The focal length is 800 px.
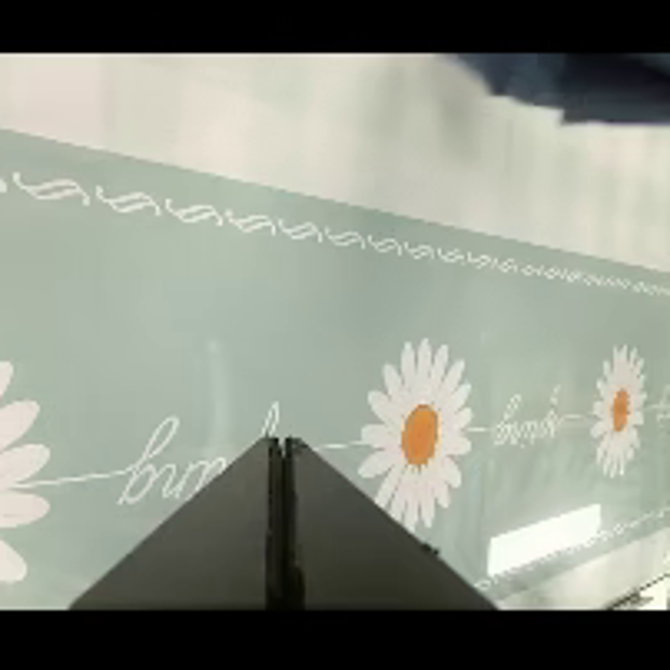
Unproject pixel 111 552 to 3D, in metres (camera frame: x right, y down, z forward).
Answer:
(-0.093, 0.091, 0.328)

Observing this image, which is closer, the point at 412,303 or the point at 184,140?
the point at 184,140

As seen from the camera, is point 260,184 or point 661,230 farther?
point 661,230

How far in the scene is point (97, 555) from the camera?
32.3cm

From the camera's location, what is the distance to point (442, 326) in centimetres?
50.3

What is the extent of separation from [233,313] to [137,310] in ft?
0.176

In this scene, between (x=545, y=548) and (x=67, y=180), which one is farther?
(x=545, y=548)

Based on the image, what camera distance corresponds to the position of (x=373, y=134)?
0.439 m

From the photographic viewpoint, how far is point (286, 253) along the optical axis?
15.54 inches

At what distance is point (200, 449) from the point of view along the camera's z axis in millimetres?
361

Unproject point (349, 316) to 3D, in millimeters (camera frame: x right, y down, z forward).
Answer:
(8, -10, 434)

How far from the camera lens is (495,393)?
55.9cm

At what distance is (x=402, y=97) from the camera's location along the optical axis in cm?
45.6

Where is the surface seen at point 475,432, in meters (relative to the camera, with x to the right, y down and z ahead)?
(0.095, 0.066, 0.543)

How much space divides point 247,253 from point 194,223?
0.113ft

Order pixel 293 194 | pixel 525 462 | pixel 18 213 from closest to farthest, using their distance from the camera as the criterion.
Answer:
pixel 18 213 → pixel 293 194 → pixel 525 462

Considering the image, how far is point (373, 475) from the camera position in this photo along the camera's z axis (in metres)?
0.460

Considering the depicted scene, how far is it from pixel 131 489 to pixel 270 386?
3.52 inches

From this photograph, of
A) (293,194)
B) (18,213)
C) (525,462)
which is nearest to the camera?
(18,213)

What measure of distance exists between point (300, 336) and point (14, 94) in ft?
0.587

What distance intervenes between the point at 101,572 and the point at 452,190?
0.308 meters

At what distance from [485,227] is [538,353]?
121 millimetres

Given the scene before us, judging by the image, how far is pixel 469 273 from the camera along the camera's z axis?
0.522 m
